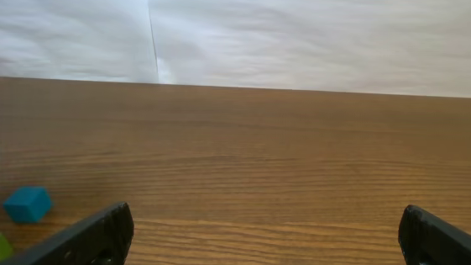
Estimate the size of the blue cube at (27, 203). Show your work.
Physical size ≈ 3.9 cm
Edge pixels: (17, 191), (41, 218)
Size in pixels = √((41 − 17)² + (218 − 191)²) = 36 px
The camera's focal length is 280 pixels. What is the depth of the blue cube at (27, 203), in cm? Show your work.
Distance = focal length × physical size / size in pixels = 280 × 3.9 / 36 = 30.3 cm
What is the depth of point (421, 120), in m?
0.550
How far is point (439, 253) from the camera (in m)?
0.076
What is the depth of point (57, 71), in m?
0.617
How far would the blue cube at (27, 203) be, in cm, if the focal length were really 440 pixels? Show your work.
Distance = focal length × physical size / size in pixels = 440 × 3.9 / 36 = 47.7 cm
